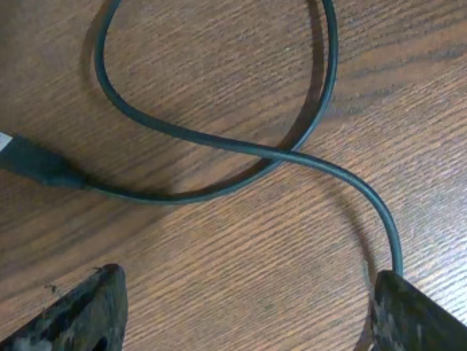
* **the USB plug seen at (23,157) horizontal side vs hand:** left
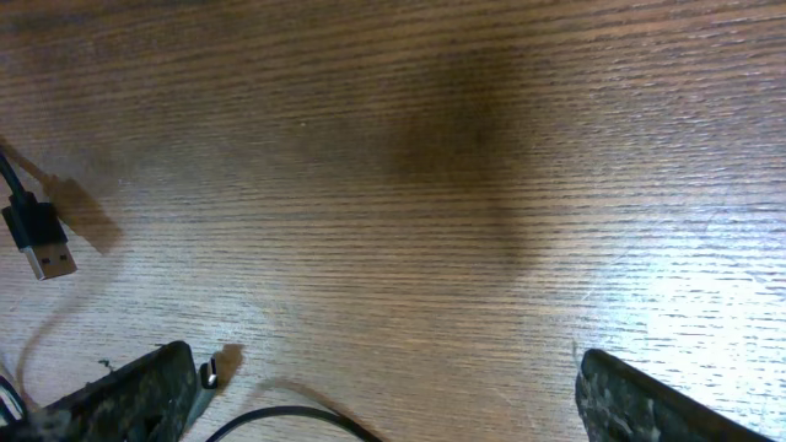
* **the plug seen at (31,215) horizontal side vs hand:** left
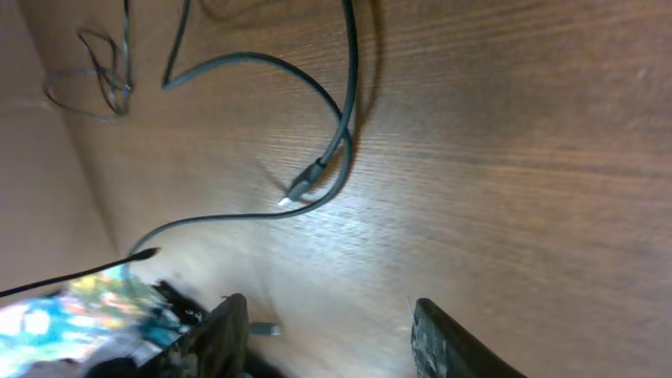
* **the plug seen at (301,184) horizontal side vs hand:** left
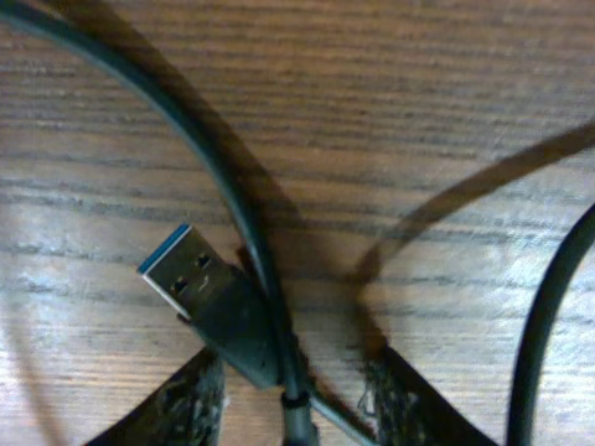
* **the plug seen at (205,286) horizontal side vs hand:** left
